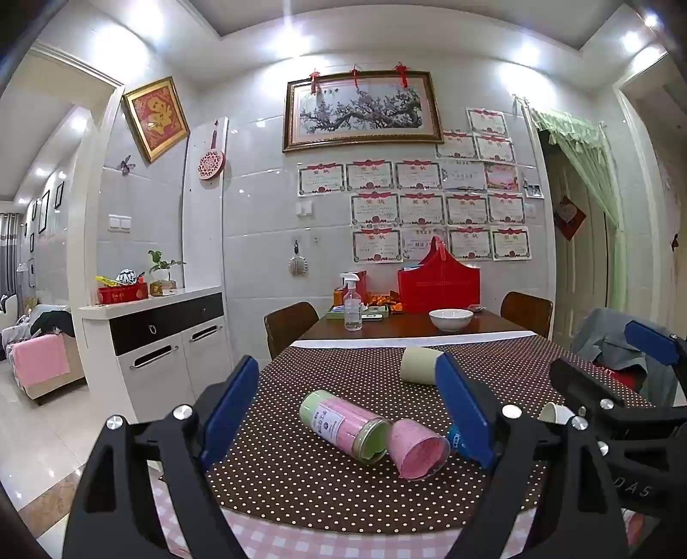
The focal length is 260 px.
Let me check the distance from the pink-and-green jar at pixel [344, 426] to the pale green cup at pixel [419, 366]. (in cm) approx. 24.2 centimeters
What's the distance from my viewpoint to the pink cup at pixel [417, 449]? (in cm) approx. 26.8 centimeters
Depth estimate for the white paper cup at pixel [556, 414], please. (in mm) approx. 224 millimeters
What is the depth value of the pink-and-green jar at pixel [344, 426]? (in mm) approx. 307 millimeters
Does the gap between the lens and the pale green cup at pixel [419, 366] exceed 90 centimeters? no
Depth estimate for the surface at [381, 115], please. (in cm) approx. 135.7 centimeters
